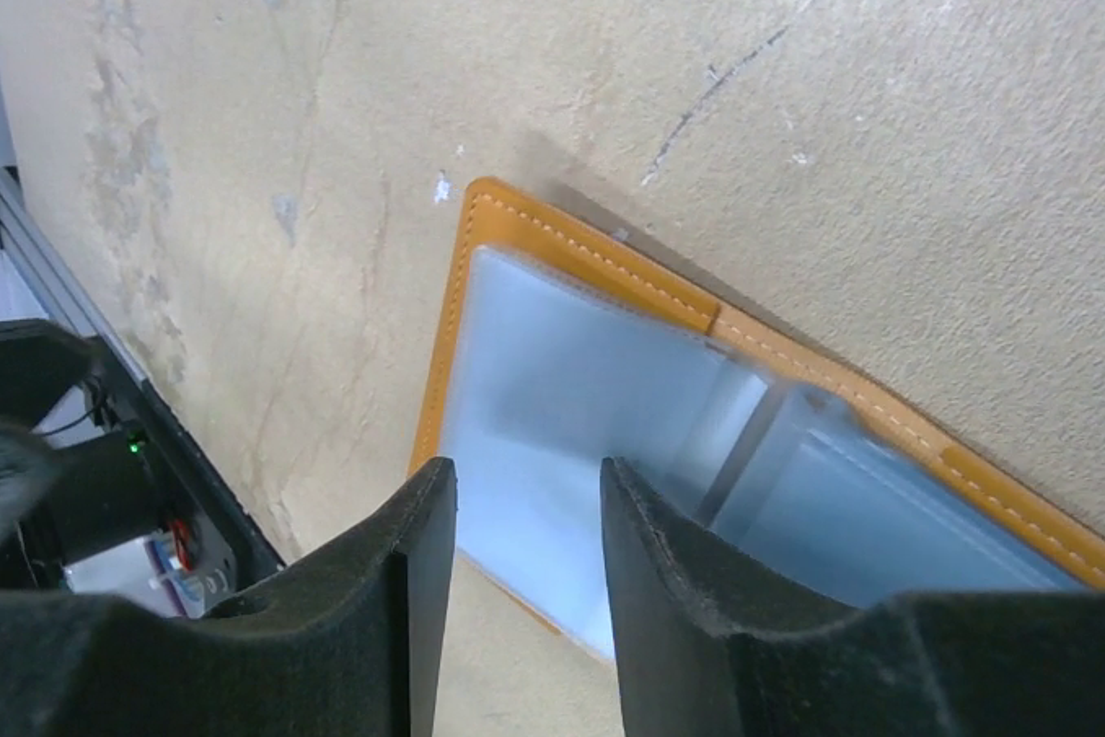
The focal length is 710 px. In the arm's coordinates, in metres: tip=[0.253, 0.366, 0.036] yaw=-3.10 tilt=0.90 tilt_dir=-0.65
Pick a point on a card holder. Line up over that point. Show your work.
Card holder: pixel (595, 364)
Spot straight below the gripper: (550, 458)
Error right in the image ~ 0.011 m
Error up in the image ~ 0.025 m
Image right, in the arm's axes = (cos(yaw), sin(yaw)) = (cos(-3.10), sin(-3.10)) = (-0.999, -0.042)
Image up, in the arm's axes = (-sin(yaw), cos(yaw)) = (0.042, -0.999)
Move = error right * image right + error up * image up = 0.011 * (-0.999, -0.042) + 0.025 * (0.042, -0.999) = (-0.010, -0.025) m
Target = tip + move = (0.253, 0.366) + (-0.010, -0.025) = (0.243, 0.341) m
Length of the move = sqrt((-0.010)**2 + (-0.025)**2) = 0.027 m
Lined up before moving (within 0.02 m)? 0.027 >= 0.02, so no
